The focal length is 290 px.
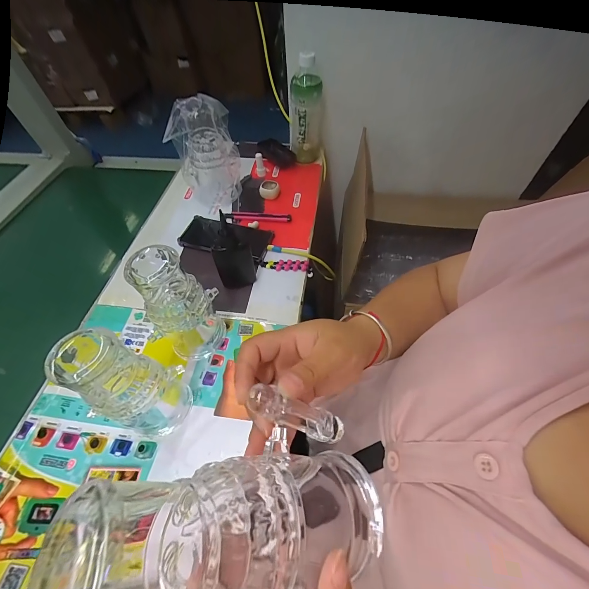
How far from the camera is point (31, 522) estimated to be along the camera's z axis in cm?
31.6

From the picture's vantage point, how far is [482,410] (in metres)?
0.203

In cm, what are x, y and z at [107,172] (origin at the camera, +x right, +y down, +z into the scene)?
(-50.9, -33.2, 79.8)

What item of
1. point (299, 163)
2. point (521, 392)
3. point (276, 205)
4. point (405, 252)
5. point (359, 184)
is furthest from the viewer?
point (405, 252)

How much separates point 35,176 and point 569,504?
3.487 ft

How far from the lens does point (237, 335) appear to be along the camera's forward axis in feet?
1.458

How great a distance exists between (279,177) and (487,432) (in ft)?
1.935

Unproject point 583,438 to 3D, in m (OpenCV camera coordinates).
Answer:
(0.162, 0.081, 0.164)

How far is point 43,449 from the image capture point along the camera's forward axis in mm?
357

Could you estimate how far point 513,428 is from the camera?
0.188 metres

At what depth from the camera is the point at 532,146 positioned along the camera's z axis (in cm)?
70.7

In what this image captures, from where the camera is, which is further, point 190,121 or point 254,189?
point 254,189

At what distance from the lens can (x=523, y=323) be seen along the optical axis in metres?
0.213

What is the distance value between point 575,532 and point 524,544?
26 millimetres

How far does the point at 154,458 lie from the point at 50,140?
81.1cm

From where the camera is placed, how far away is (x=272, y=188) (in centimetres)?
61.6

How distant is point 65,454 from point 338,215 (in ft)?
2.679

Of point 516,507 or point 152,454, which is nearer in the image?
point 516,507

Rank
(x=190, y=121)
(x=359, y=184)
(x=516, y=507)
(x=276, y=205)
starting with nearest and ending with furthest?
1. (x=516, y=507)
2. (x=190, y=121)
3. (x=276, y=205)
4. (x=359, y=184)

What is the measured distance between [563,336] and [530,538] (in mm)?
118

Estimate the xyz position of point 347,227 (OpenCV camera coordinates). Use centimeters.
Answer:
(15.9, -20.0, 87.8)

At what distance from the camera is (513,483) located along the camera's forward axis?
0.175 m

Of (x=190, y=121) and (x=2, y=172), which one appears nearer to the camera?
(x=190, y=121)
